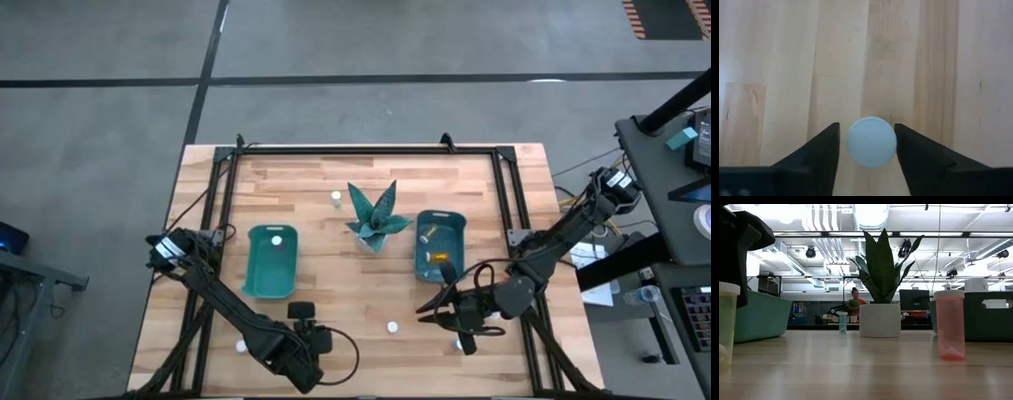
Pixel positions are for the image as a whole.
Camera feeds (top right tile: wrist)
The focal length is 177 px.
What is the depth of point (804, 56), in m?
0.160
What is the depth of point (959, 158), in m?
0.064
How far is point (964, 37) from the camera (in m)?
0.144
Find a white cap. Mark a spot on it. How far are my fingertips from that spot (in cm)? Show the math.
Where the fingertips would meet: pixel (868, 130), depth: about 11.0 cm
White cap: pixel (871, 142), depth: about 9.4 cm
Forward = object depth - fingertip depth = 9.4 - 11.0 = -1.6 cm
Right of the fingertips: about 0.1 cm
Down from the fingertips: about 0.4 cm
Straight-line distance = sqrt(forward^2 + right^2 + down^2) = sqrt((-1.6)^2 + 0.1^2 + 0.4^2) = 1.7 cm
